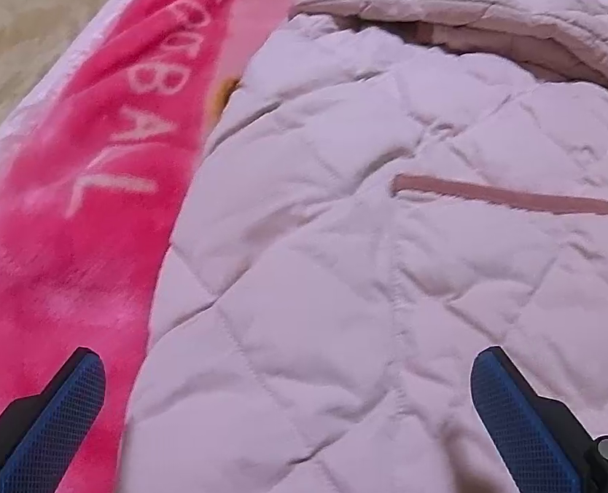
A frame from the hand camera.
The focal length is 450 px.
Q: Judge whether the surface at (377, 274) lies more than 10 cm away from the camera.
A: Yep
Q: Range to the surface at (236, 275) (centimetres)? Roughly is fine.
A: 16 cm
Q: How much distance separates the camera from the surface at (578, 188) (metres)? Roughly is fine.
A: 0.21 m
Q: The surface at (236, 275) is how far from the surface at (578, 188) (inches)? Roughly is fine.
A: 7 in
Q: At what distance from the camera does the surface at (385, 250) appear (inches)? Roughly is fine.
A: 7 in
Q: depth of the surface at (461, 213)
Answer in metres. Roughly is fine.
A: 0.19 m
